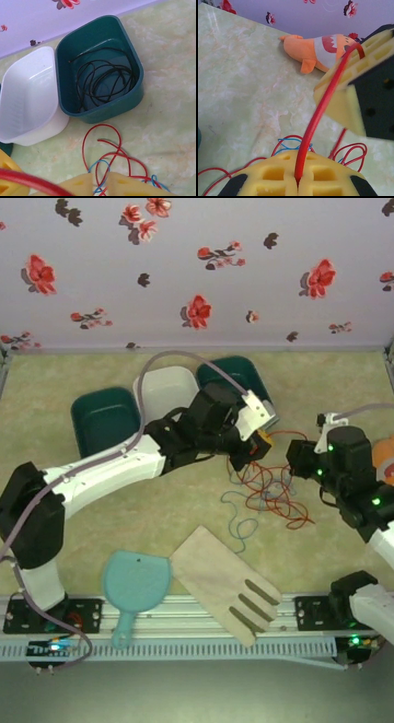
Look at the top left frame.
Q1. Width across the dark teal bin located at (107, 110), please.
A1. 0.165 m

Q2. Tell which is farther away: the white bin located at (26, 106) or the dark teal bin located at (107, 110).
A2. The white bin

